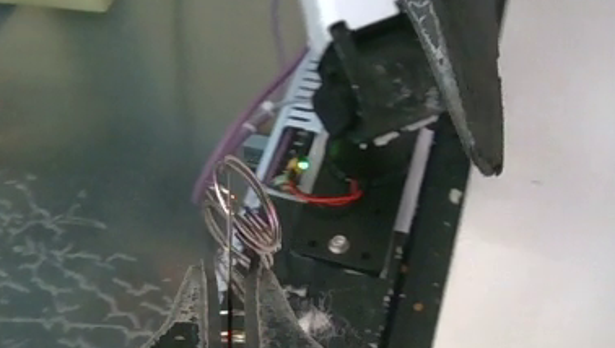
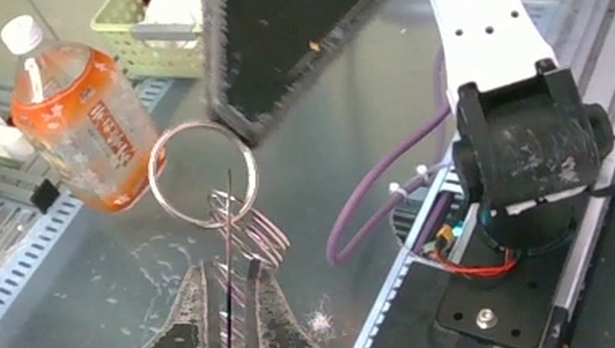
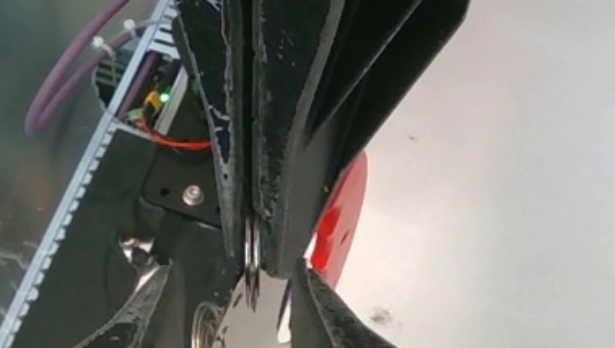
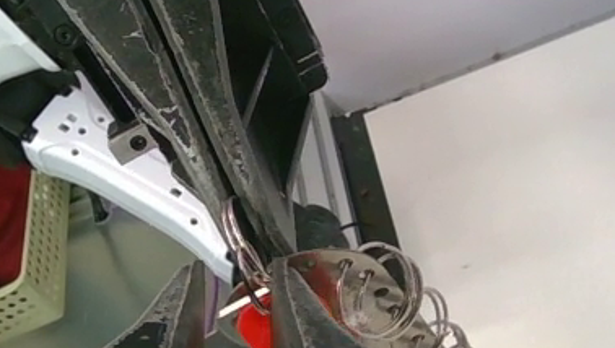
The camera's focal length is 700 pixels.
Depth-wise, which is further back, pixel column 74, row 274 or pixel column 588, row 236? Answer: pixel column 74, row 274
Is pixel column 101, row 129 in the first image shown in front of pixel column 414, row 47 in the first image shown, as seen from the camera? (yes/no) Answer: no
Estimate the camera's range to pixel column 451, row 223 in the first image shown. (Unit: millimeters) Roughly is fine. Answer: 557 mm
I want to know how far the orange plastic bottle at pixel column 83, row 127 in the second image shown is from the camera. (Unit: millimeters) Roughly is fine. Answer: 593 mm
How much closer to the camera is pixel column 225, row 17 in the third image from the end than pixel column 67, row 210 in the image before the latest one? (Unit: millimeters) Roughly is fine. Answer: 320 mm
